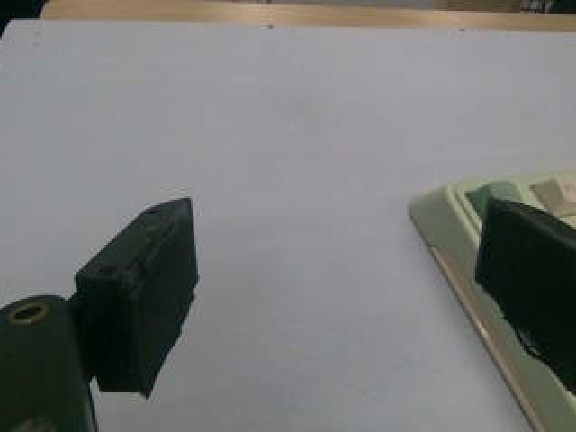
How far does the camera sit from the point at (80, 78)? No need to be exact. 0.26 m.
which is nearer, the point at (231, 188) or the point at (557, 139) The point at (231, 188).
How far apart are the point at (533, 144) and the point at (80, 78) in real space, point to point? No need to be exact. 0.31 m.
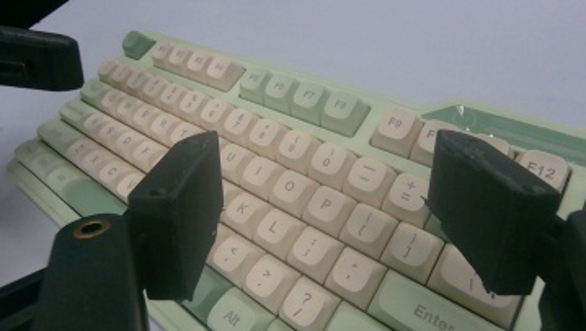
How far does the camera sit from the point at (549, 162)? No need to be exact. 0.12 m.
which is nearer, the point at (284, 118) or the point at (289, 52) The point at (284, 118).
How far apart are the point at (257, 253) and the point at (549, 162) in real space, point to point? No need to be exact. 0.11 m.
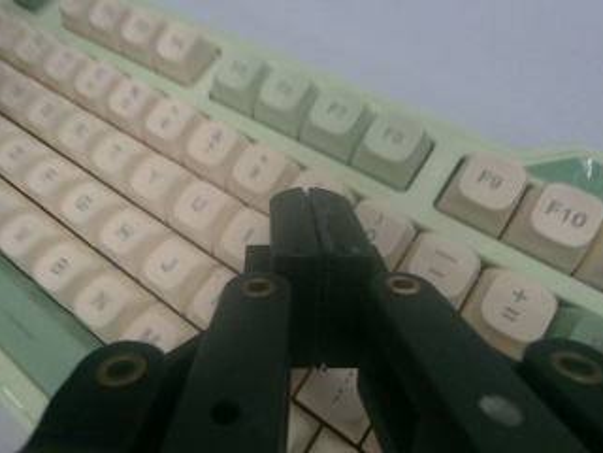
How far does the camera sit from the point at (153, 136)? No need to be exact. 0.13 m.
which is nearer, the point at (374, 146) or the point at (338, 51) The point at (374, 146).
How far apart are the point at (338, 51) and the point at (274, 165) in real space, point to point? No need to be exact. 0.10 m.
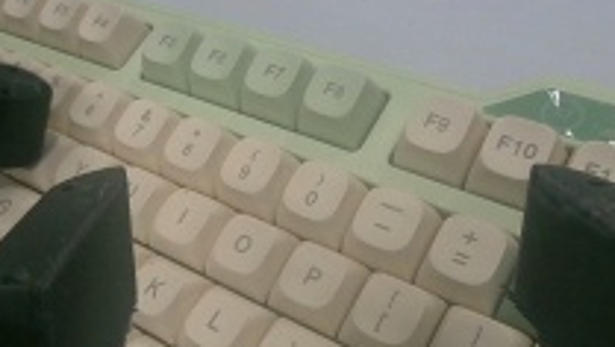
How far does the camera sit from the point at (122, 95)? No need to be exact. 0.18 m.
which is nearer, the point at (83, 16) or the point at (30, 80) The point at (30, 80).
How far apart are the point at (587, 336) and the point at (30, 80) in real space, point to point? No need to be exact. 0.15 m.
